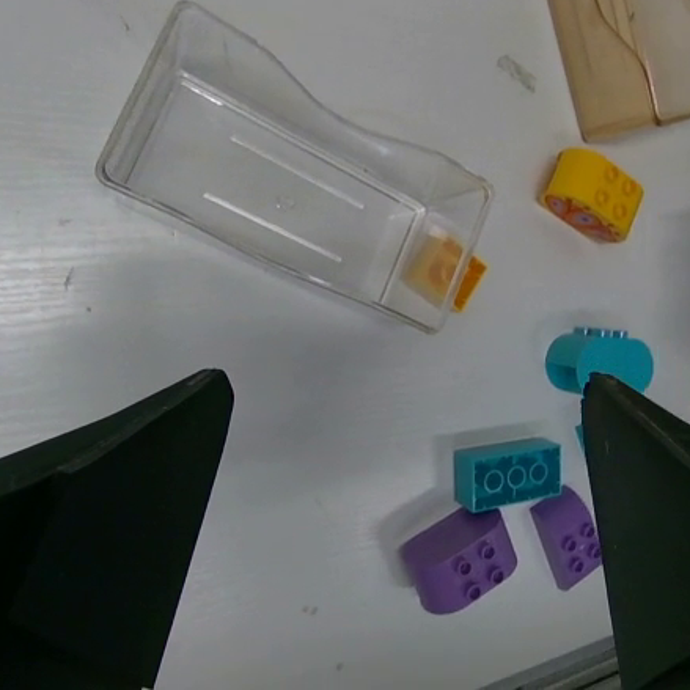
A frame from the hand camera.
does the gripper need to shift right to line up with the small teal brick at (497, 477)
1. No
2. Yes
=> 2
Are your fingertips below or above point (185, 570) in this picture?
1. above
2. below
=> 1
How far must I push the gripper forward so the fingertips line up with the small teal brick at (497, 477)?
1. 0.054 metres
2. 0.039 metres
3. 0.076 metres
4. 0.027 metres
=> 3
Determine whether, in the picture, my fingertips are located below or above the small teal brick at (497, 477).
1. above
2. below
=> 1
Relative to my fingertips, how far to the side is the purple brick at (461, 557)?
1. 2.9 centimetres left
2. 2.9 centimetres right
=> 2
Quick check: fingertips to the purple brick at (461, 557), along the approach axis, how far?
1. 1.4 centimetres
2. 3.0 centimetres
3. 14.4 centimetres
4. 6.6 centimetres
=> 2
